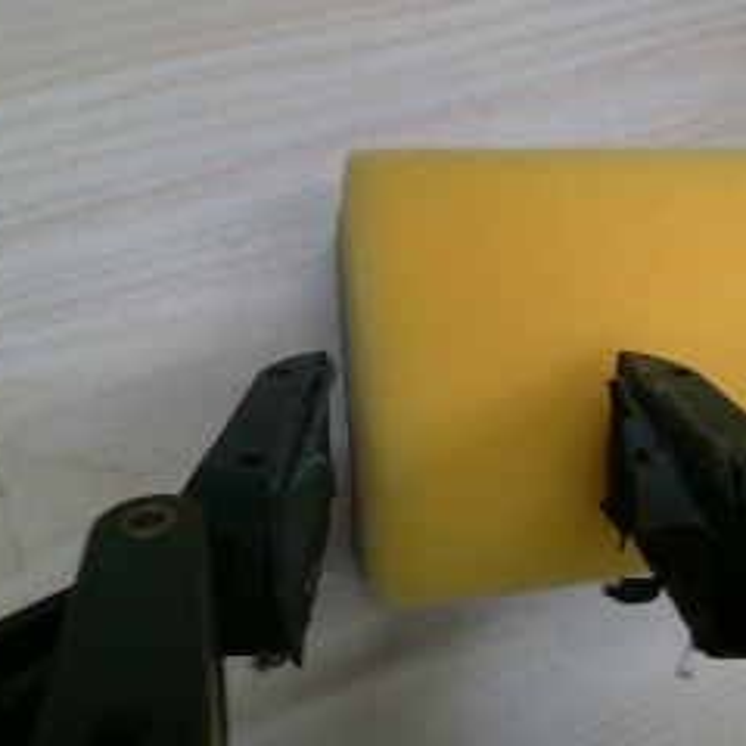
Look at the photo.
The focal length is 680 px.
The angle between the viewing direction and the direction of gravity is 10 degrees.
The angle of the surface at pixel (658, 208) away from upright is 88 degrees.
